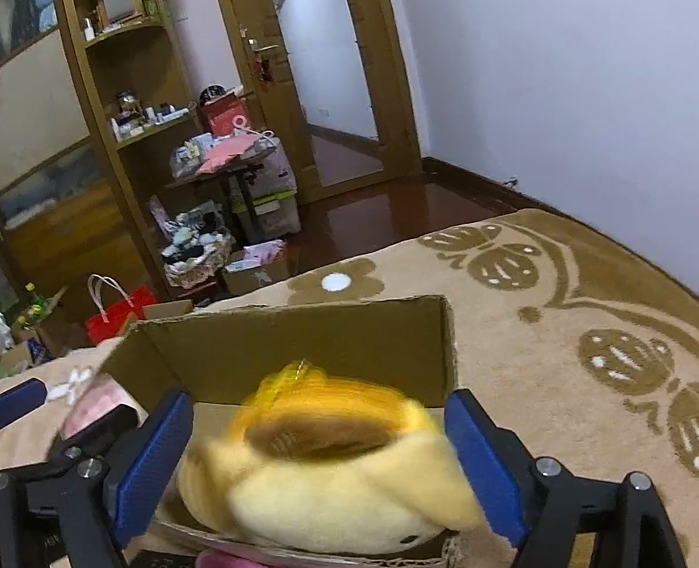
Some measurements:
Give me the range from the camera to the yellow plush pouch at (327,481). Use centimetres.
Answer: 9.3 cm
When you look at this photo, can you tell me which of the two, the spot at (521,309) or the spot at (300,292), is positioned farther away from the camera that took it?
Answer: The spot at (300,292)
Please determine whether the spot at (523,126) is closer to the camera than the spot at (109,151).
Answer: Nope
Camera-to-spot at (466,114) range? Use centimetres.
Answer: 161.1 cm
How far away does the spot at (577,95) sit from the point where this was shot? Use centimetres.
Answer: 93.9 cm
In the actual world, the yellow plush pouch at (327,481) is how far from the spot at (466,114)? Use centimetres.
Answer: 187.1 cm
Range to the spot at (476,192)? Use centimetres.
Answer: 178.6 cm
